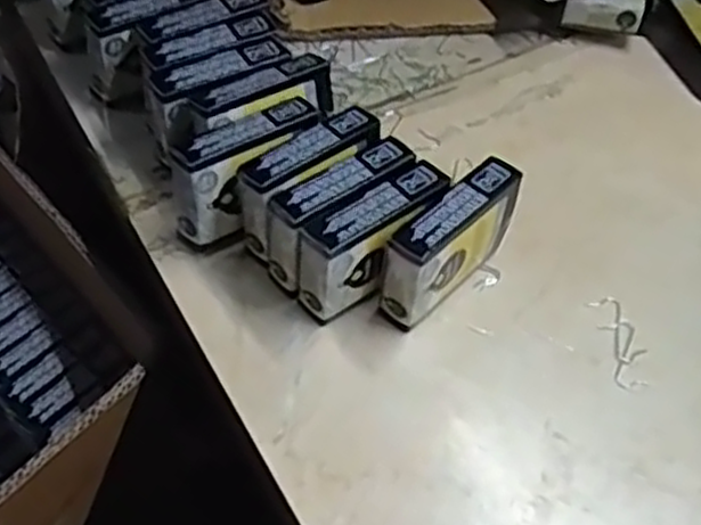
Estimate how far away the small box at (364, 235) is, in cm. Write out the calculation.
Endpoints: (298, 281), (449, 185)
True span ≈ 8.3 cm
Span in pixels = sqrt((449 - 298)^2 + (281 - 185)^2) = 179 px
Focal length ≈ 850 px
Distance from the camera = focal length * true span / span in pixels = 850 * 8.3 / 179 = 39.4 cm
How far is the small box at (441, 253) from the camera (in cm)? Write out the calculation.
Endpoints: (377, 306), (522, 173)
True span ≈ 9.2 cm
Span in pixels = sqrt((522 - 377)^2 + (306 - 173)^2) = 197 px
Distance from the camera = focal length * true span / span in pixels = 850 * 9.2 / 197 = 39.7 cm
